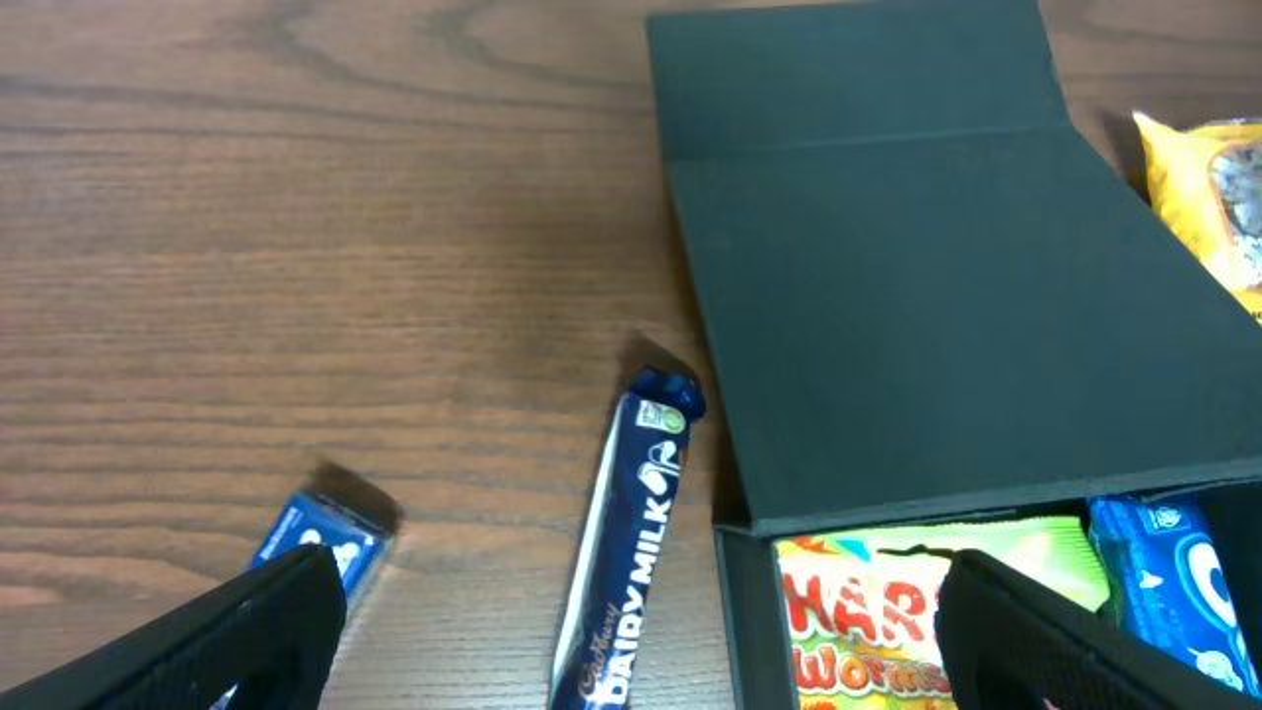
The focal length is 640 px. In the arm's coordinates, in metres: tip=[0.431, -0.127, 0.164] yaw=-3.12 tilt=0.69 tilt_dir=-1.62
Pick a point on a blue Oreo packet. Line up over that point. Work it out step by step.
Blue Oreo packet: at (1172, 604)
Spot straight below the gripper: (607, 536)
Error right in the image ≈ 0.203 m
Error up in the image ≈ -0.021 m
Image right, in the arm's axes = (cos(yaw), sin(yaw)) = (cos(-3.12), sin(-3.12)) = (-1.000, -0.022)
Image up, in the arm's axes = (-sin(yaw), cos(yaw)) = (0.022, -1.000)
Move = error right · image right + error up · image up = 0.203 · (-1.000, -0.022) + (-0.021) · (0.022, -1.000) = (-0.203, 0.017) m
Goal = tip + move = (0.431, -0.127) + (-0.203, 0.017) = (0.228, -0.110) m
Distance to move = √((-0.203)² + 0.017²) = 0.204 m
Lined up already (within 0.02 m)? 0.204 ≥ 0.02, so no
